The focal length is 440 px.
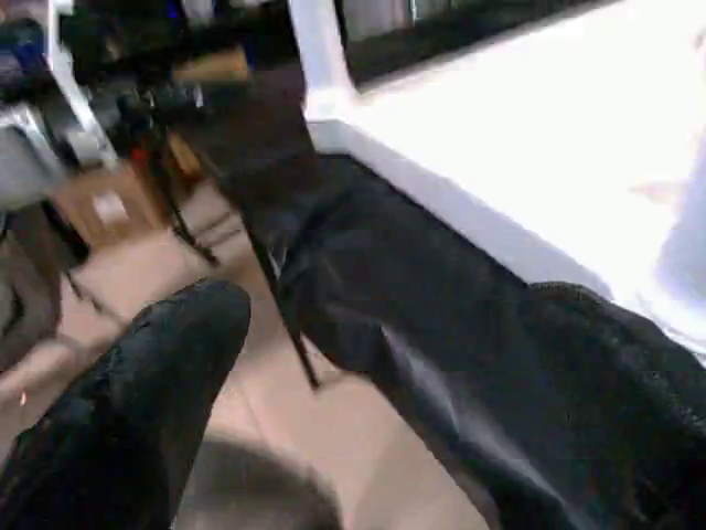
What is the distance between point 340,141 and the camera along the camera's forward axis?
38.0 cm

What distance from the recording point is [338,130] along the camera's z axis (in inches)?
14.88

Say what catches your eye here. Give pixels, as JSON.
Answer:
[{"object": "black cover", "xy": [441, 332]}]

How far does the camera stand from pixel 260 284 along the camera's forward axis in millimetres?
1366

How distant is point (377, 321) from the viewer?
205mm
